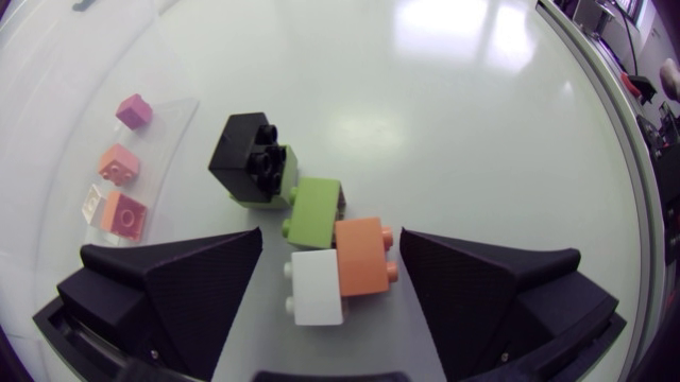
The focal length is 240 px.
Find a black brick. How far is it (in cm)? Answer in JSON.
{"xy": [250, 157], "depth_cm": 9.4}
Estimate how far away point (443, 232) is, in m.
0.119
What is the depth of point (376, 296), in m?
0.110
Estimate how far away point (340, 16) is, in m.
0.230
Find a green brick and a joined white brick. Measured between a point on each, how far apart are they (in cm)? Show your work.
Green brick: pixel (315, 210), depth ≈ 10.3 cm
Joined white brick: pixel (317, 289), depth ≈ 8.8 cm
Offset in the image plane ≈ 3.0 cm
Depth offset = 10.3 - 8.8 = 1.5 cm
Straight-line distance = √(offset in the image plane² + depth offset²) = √(3.0² + 1.5²) = 3.4 cm
